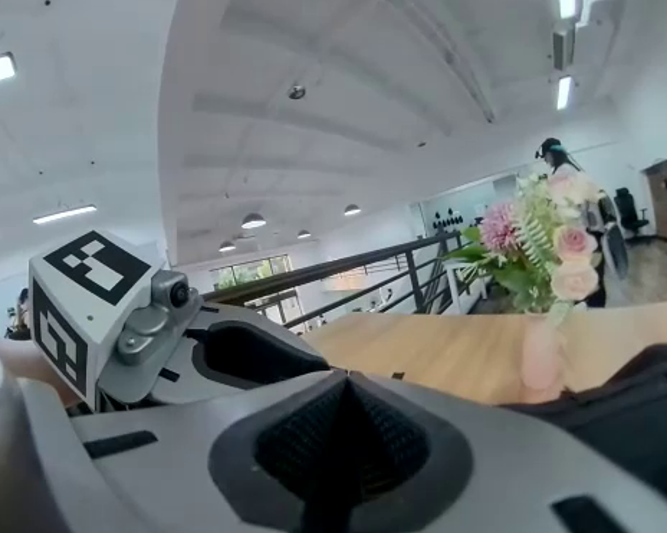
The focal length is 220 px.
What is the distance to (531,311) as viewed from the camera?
0.796ft

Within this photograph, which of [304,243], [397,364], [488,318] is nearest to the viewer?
[397,364]

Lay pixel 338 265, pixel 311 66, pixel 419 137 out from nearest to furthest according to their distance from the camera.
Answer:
pixel 338 265
pixel 311 66
pixel 419 137

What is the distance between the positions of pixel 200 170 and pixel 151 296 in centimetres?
491.7

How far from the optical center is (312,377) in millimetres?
99

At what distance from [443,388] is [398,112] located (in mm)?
4690

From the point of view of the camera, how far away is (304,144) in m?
4.11

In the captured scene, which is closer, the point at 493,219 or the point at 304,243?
the point at 493,219

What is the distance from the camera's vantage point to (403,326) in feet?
2.21

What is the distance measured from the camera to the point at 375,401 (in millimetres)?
82

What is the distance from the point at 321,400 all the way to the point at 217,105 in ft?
12.59

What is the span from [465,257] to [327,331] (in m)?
0.64

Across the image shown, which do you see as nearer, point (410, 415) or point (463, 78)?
point (410, 415)

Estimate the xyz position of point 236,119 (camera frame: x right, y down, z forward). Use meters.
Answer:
(-1.587, -2.347, 2.968)

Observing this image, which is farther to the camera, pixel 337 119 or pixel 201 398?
pixel 337 119

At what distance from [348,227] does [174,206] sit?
16.126ft

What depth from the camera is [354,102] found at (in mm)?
3188

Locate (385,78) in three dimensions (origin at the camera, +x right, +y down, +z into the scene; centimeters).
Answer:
(76.6, -291.7, 266.3)

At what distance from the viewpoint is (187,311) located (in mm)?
136

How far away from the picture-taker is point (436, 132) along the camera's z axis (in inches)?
172.48

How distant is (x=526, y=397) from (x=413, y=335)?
1.210ft

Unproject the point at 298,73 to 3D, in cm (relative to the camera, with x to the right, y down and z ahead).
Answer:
(-51.6, -261.1, 236.6)

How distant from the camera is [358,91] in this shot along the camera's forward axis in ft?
9.57
